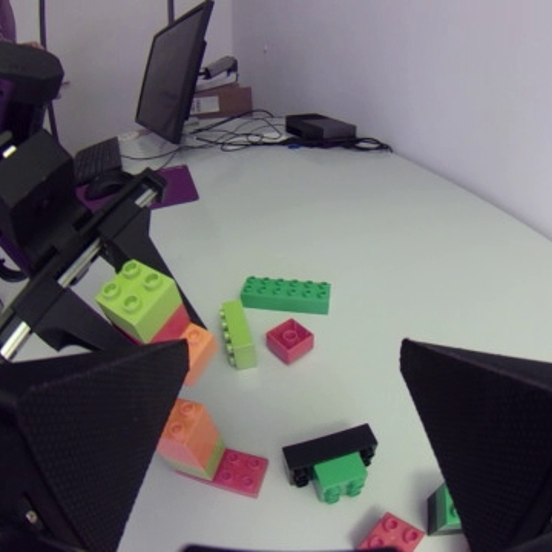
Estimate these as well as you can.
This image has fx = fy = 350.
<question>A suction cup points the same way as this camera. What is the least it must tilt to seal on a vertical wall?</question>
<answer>36 degrees</answer>
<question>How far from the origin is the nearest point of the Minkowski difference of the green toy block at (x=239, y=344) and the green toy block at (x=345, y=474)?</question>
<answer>12 centimeters</answer>
